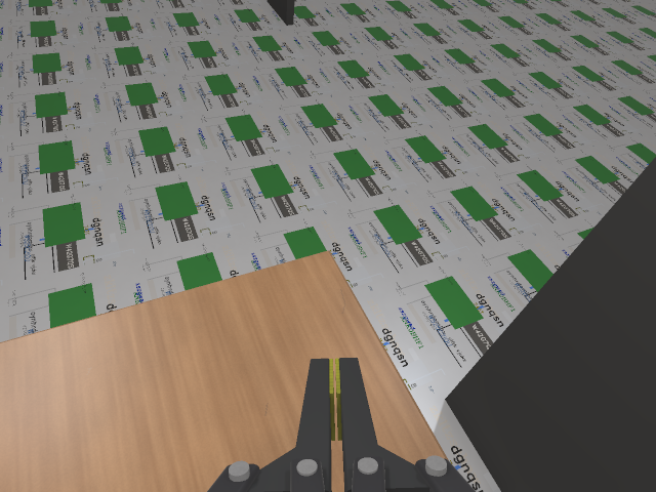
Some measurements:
Which is closer: pixel (319,89), pixel (584,457)?
Pixel (584,457).

Which is more close to camera, pixel (149,334) or pixel (609,215)?
Pixel (149,334).

Checking: how far is pixel (381,40) from my camera right now?
6.4 feet.

